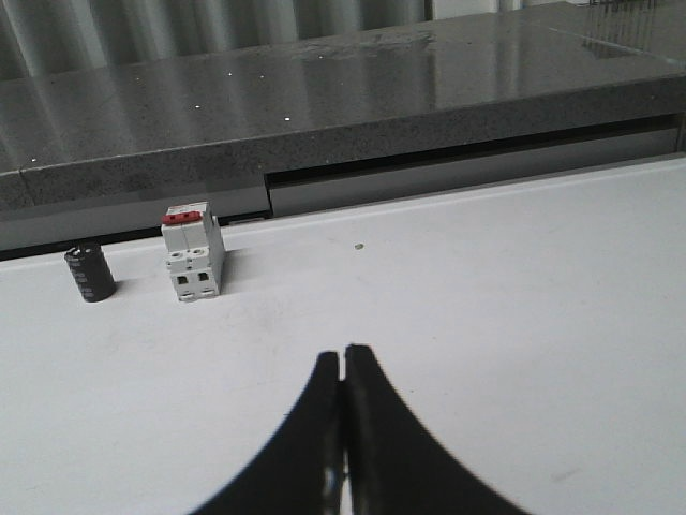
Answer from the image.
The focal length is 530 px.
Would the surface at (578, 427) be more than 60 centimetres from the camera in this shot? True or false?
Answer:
false
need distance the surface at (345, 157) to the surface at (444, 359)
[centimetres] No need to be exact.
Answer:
26 centimetres
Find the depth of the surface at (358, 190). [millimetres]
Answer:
589 millimetres
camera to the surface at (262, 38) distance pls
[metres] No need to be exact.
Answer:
1.03 metres
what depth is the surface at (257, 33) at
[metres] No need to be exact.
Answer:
1.02 metres
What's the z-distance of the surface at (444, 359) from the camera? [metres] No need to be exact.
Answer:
0.36 metres
